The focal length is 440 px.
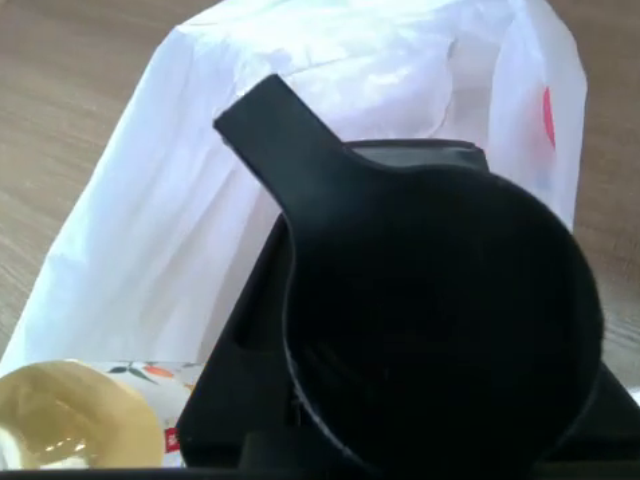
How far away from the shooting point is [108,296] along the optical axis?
20.0 centimetres

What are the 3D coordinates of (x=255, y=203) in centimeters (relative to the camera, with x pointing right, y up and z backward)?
(-3.7, 2.1, -25.7)

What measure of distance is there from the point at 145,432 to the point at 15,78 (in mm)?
413

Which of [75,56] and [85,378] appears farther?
[75,56]

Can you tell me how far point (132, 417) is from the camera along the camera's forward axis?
0.450 ft

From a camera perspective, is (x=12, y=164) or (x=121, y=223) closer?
(x=121, y=223)

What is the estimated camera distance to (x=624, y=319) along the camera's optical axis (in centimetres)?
21.3

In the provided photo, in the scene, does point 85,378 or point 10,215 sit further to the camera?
point 10,215

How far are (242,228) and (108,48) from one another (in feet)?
0.846

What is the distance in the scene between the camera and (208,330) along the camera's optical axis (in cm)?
24.3

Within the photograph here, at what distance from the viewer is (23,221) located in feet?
1.139

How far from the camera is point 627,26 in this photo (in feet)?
0.884

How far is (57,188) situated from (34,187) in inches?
0.88

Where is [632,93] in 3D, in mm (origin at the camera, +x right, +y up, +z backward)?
(187, 88, -254)

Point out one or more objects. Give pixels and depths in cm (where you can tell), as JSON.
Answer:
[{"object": "bottle", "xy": [59, 417], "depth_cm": 12.9}, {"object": "dark container", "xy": [434, 321]}, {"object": "bag", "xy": [368, 95]}]

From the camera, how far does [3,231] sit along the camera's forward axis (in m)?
0.350

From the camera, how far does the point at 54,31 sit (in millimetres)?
422
